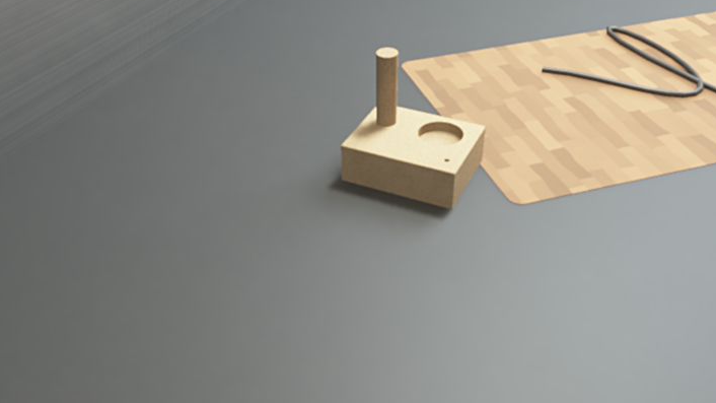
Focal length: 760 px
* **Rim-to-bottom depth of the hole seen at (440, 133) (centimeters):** 1
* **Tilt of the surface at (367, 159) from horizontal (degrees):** 90
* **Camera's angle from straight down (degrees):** 53
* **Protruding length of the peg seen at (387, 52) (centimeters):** 6
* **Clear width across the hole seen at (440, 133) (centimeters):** 4
